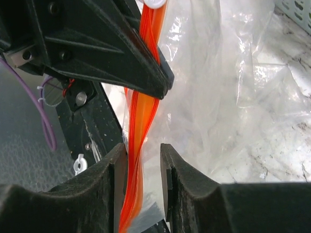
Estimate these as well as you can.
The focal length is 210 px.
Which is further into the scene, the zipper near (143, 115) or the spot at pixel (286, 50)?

the spot at pixel (286, 50)

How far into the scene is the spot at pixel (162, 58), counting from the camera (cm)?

13.1cm

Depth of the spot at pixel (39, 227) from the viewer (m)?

0.039m

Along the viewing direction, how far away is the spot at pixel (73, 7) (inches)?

4.6in

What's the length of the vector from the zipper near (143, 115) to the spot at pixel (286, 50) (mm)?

238mm

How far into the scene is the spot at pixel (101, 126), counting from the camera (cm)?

39.6cm

